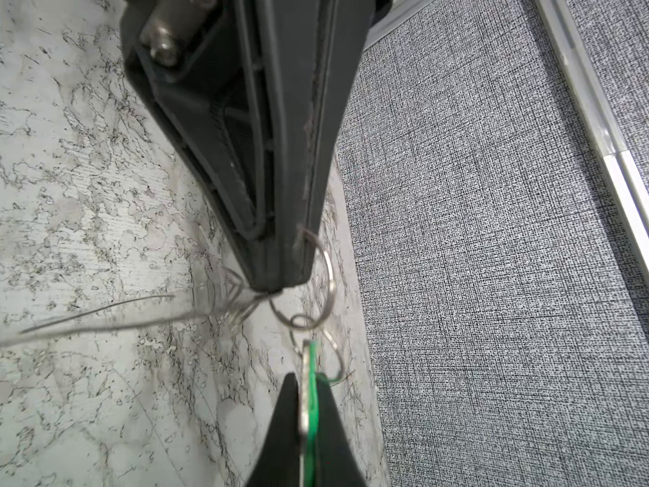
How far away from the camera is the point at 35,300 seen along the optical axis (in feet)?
0.66

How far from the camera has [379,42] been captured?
73.3cm

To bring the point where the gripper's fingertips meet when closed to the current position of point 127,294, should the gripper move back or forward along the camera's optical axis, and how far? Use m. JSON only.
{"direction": "forward", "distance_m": 0.158}

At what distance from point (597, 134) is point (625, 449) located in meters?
0.45

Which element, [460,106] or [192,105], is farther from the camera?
[460,106]

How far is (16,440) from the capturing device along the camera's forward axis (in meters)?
0.18

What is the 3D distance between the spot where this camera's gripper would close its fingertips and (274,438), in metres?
0.03

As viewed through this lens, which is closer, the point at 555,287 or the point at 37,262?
the point at 37,262

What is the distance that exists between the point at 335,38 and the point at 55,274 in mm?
279

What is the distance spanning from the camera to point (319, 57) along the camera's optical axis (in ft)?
0.21

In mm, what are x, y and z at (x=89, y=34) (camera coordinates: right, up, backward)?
(-253, 211, -271)

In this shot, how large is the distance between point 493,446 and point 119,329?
25.08 inches

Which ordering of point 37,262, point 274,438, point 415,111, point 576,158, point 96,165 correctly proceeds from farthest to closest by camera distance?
point 415,111
point 576,158
point 96,165
point 37,262
point 274,438

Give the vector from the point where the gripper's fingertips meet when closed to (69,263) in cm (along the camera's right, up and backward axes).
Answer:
(-21.2, 3.0, -12.6)

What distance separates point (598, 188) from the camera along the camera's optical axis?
48.0 cm

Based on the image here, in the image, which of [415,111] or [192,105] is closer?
[192,105]

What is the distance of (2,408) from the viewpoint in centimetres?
17.8

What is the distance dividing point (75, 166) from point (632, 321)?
2.470ft

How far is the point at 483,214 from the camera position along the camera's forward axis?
572mm

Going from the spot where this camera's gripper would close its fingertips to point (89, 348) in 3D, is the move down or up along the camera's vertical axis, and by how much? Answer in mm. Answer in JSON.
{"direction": "down", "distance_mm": 36}

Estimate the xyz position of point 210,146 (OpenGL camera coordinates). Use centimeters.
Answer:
(-3.4, 2.7, -7.7)

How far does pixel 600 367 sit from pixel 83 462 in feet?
2.21

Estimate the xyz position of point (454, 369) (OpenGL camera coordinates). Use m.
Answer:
(0.260, -0.238, -0.578)

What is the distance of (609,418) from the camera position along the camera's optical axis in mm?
456

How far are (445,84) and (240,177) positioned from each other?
710 millimetres

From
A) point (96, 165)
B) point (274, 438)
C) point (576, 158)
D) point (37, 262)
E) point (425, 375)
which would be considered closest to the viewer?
point (274, 438)

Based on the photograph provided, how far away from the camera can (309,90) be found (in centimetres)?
6.1
